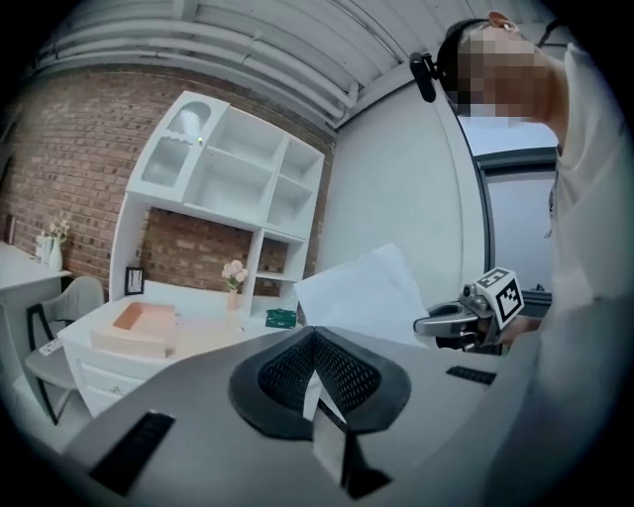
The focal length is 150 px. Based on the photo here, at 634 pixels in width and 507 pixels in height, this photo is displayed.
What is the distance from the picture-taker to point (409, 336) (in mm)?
211

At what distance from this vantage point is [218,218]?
2.333 feet

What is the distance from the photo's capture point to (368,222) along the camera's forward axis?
998 mm

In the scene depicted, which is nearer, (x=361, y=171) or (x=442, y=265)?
(x=442, y=265)

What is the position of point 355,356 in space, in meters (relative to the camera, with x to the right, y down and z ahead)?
(0.020, 0.051, 0.064)

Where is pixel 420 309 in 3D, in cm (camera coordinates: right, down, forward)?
(18.4, 9.7, 22.0)

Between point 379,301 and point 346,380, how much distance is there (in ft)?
0.591

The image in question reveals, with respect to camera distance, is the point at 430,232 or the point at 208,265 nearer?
the point at 430,232

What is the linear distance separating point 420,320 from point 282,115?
1.759 metres

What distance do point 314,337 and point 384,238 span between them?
907 millimetres

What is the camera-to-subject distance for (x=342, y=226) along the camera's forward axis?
1.190 meters

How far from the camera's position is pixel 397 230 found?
81.6 centimetres

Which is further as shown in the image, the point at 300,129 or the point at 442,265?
the point at 300,129

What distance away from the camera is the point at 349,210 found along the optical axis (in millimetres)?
1160

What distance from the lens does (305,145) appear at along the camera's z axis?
90.3 cm

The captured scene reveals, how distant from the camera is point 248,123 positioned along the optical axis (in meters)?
0.721

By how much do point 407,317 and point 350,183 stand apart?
1.216 meters

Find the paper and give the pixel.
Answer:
(362,296)
